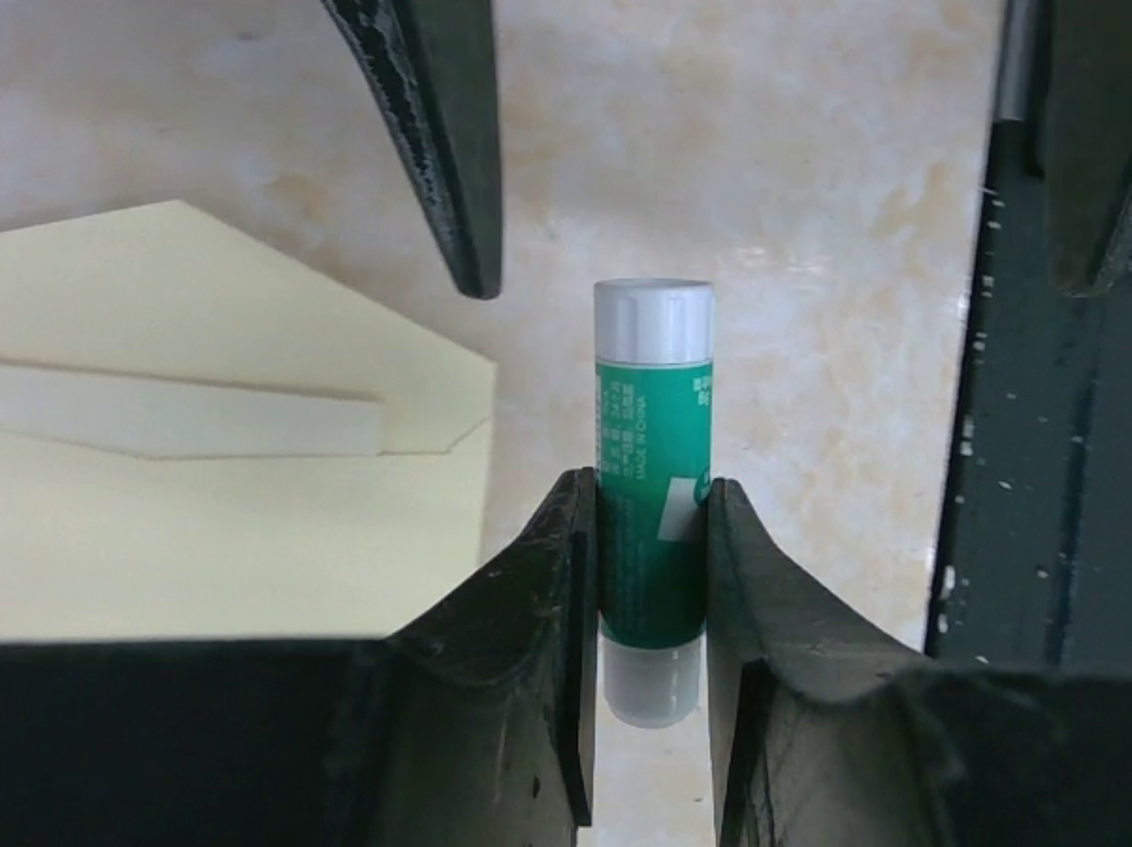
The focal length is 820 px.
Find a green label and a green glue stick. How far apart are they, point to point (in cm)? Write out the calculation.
Green label: pixel (652, 399), depth: about 12.8 cm
Green glue stick: pixel (652, 311), depth: about 12.6 cm
Difference in the image plane: about 1.4 cm
Depth difference = 12.8 - 12.6 = 0.2 cm
Distance = sqrt(difference in the image plane^2 + depth difference^2) = sqrt(1.4^2 + 0.2^2) = 1.4 cm
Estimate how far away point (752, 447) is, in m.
0.331
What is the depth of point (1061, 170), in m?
0.123
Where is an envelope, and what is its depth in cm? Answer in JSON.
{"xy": [48, 522], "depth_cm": 26.4}
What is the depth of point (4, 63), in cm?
26.5
